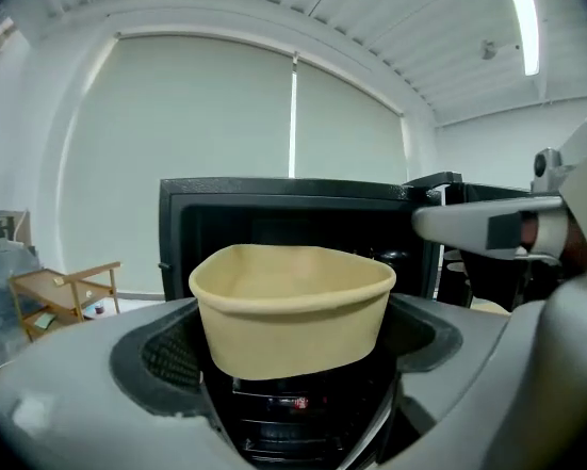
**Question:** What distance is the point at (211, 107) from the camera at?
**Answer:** 82.7 cm

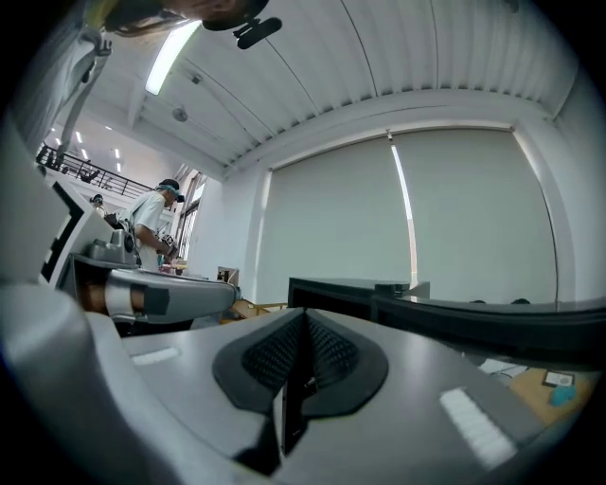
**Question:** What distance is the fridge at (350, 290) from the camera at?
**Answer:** 29.7 cm

